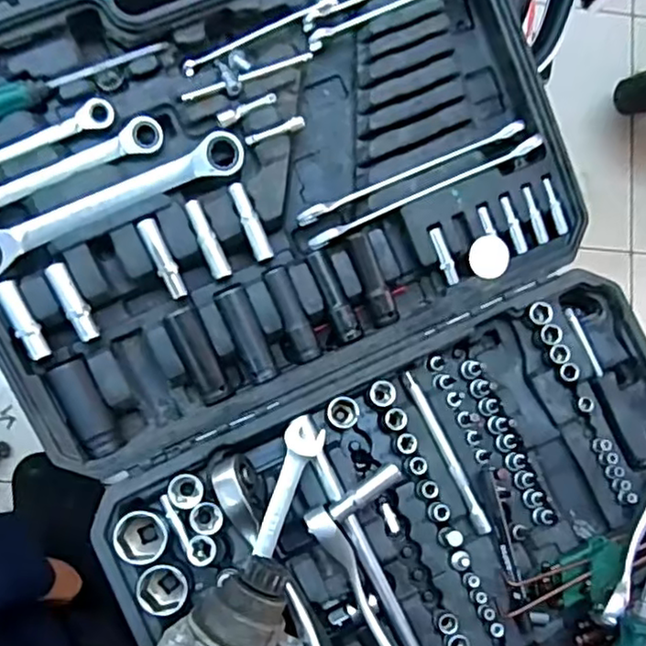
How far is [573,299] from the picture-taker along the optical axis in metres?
0.581

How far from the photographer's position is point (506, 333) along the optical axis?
57.5 centimetres

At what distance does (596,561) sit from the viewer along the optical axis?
1.674ft

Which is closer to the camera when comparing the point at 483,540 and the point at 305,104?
the point at 483,540

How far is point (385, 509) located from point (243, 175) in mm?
298

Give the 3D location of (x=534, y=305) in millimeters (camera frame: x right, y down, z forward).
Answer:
(182, -11, 559)

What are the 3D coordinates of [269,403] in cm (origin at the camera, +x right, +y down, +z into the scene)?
(-4.3, 6.9, 52.3)

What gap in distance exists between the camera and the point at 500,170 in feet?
1.904

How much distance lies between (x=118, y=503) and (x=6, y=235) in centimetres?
22.2

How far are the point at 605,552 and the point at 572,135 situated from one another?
135.0 cm

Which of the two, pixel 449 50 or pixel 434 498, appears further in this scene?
pixel 449 50

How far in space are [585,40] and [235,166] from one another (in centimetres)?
142.0

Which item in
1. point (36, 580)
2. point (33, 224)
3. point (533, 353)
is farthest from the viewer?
point (36, 580)

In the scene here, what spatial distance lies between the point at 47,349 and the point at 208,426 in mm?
141

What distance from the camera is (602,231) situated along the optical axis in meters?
1.627

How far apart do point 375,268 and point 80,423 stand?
0.892 ft

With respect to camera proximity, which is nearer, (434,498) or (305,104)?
(434,498)

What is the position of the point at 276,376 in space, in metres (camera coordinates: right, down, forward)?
(-0.039, 0.047, 0.532)

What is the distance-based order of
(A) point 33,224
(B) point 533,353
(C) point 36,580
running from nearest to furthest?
(A) point 33,224 < (B) point 533,353 < (C) point 36,580

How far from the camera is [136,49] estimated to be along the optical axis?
536 millimetres

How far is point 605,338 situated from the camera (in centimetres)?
57.0

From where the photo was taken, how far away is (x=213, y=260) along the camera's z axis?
52.8cm

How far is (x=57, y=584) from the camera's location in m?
0.919
